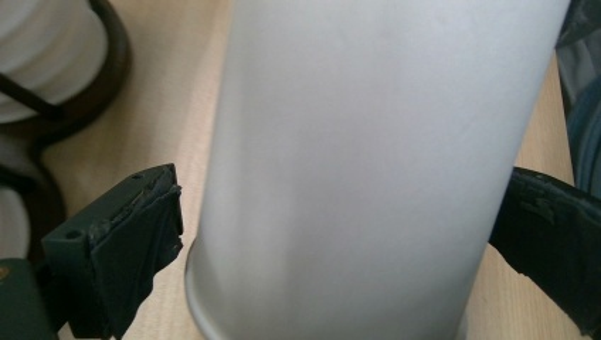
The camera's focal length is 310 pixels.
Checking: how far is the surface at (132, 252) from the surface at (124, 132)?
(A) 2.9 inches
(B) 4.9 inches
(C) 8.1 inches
B
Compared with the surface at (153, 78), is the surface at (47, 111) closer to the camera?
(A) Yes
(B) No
A
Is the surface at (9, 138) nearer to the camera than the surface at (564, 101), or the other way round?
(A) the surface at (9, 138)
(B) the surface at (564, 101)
A
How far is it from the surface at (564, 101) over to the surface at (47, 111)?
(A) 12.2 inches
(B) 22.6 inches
A
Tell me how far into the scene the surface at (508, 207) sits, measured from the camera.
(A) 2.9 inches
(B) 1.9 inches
A
